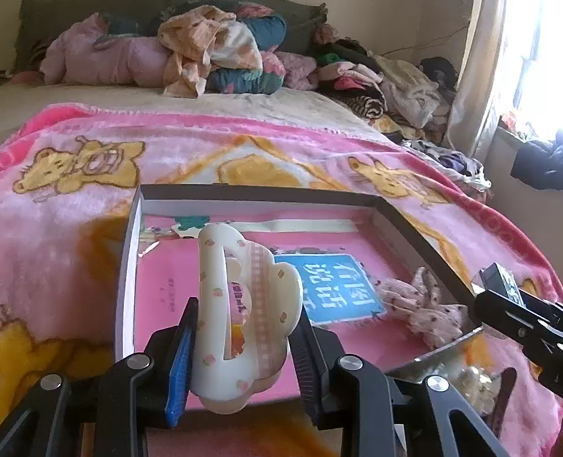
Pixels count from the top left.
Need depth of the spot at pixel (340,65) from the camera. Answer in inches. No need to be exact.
approx. 58 in
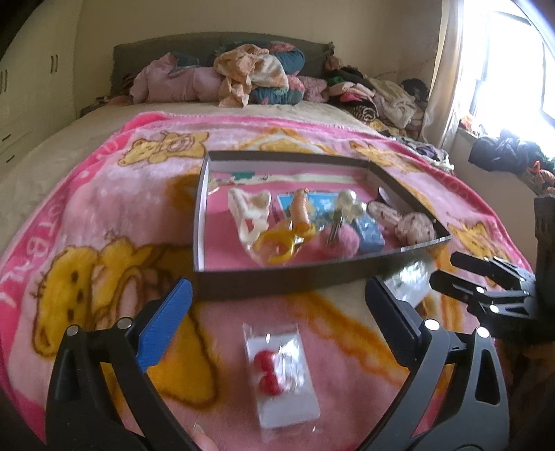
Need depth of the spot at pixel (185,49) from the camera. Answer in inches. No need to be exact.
approx. 52 in
